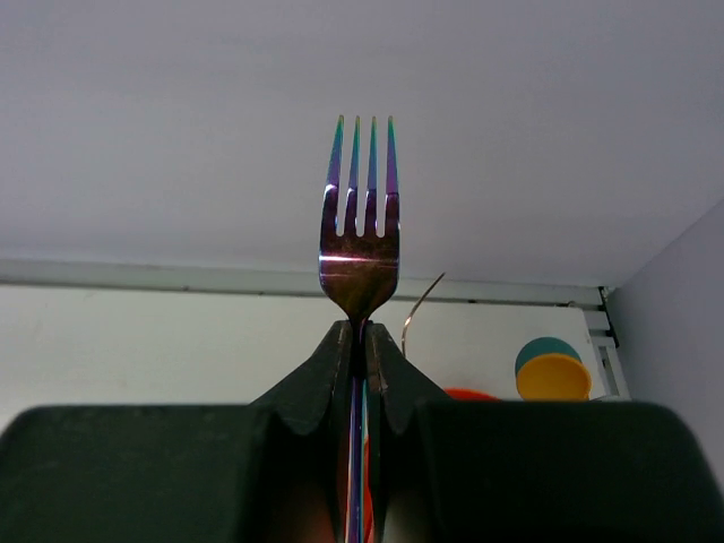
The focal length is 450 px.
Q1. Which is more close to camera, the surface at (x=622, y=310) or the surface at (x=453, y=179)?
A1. surface at (x=453, y=179)

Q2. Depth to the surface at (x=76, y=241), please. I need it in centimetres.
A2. 41.6

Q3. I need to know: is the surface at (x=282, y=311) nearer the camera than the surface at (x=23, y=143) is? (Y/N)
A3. N

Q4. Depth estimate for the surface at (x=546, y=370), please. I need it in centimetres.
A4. 25.7

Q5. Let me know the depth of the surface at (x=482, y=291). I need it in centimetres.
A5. 47.0

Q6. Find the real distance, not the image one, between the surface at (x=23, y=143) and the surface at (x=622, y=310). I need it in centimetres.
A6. 56.3

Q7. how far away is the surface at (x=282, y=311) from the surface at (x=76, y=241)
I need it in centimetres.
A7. 20.4

